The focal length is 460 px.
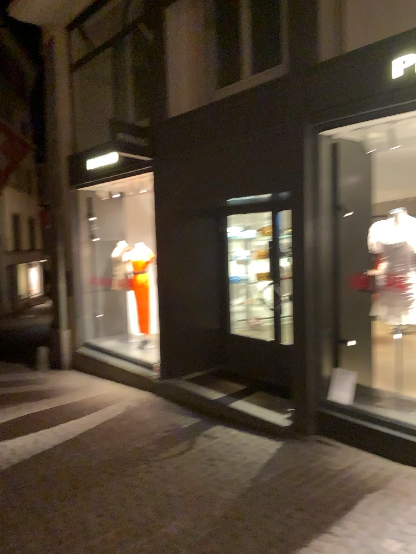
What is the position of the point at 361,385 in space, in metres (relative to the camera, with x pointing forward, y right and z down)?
(4.26, 1.43, 1.05)

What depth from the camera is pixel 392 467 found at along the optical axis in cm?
351

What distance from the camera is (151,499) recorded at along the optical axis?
132 inches

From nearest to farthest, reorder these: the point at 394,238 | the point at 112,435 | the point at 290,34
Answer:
the point at 394,238
the point at 290,34
the point at 112,435

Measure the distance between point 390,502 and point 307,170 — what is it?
2.69 meters

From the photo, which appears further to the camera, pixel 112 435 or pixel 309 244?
pixel 112 435

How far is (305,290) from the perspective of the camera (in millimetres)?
4188

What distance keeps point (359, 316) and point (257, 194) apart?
159cm

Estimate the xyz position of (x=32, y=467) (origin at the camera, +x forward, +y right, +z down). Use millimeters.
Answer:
(4035, -1523, 1716)

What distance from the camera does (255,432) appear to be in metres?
4.39

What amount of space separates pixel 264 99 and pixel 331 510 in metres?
3.61

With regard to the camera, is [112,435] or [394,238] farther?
[112,435]

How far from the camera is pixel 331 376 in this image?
14.0ft

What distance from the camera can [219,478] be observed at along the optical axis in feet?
11.8

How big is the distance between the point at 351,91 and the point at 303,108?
503mm

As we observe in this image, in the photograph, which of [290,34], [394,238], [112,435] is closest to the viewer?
[394,238]

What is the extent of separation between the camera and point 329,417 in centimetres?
423

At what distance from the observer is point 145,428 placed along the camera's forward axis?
15.5 ft

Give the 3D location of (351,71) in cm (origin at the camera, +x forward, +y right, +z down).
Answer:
(378, 118, -163)

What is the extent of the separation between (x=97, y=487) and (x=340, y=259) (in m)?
2.90

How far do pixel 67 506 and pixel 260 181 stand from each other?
3.34m

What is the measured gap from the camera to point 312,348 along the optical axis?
4.22 meters

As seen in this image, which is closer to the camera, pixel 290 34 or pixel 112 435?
pixel 290 34
